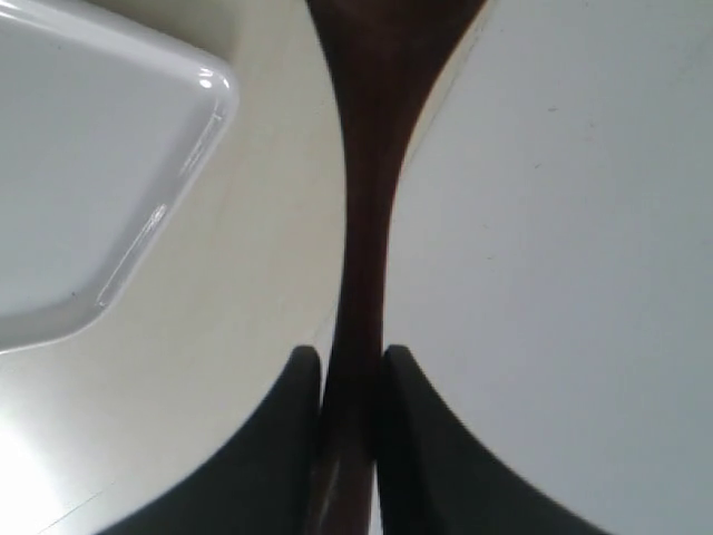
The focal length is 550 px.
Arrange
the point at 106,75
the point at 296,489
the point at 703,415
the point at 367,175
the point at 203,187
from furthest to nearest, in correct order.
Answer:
the point at 703,415, the point at 203,187, the point at 106,75, the point at 367,175, the point at 296,489

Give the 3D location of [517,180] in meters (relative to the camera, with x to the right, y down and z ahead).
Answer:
(0.145, -0.057, 0.493)

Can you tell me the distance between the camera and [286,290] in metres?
0.561

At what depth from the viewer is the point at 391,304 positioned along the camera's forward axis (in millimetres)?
651

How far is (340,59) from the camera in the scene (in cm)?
9.6

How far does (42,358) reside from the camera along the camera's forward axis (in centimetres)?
34.6

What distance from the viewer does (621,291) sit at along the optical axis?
460mm

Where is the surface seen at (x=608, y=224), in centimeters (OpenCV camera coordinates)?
(20.6, -1.6, 44.9)

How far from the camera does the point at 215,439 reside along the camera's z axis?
0.740m

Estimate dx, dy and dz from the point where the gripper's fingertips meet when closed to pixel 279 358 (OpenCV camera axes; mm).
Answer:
(-96, 114, 579)

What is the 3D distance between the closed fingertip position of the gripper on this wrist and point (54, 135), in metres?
0.195

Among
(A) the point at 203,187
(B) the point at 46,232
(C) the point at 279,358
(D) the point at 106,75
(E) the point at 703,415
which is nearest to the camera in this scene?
(D) the point at 106,75

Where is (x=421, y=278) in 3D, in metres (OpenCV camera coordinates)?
(0.074, 0.038, 0.606)

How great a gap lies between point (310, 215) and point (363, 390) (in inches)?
15.07

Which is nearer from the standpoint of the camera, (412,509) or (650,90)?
(412,509)

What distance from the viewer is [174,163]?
0.306 metres

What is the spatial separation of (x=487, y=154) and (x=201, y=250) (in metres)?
0.272

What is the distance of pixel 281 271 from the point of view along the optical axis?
51.8 cm

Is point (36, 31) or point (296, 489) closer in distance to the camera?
point (296, 489)

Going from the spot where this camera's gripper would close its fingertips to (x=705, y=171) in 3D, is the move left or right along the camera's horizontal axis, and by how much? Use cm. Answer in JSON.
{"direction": "right", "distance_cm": 24.7}

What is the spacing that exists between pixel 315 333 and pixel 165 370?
28.0 cm

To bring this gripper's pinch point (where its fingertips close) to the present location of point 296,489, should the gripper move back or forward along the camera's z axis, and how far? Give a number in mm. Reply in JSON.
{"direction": "back", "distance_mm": 51}

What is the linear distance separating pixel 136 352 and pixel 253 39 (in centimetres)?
26.2

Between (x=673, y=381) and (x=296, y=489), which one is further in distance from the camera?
(x=673, y=381)

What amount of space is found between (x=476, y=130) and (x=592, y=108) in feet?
0.344

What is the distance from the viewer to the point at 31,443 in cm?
40.6

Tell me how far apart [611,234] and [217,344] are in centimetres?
36.4
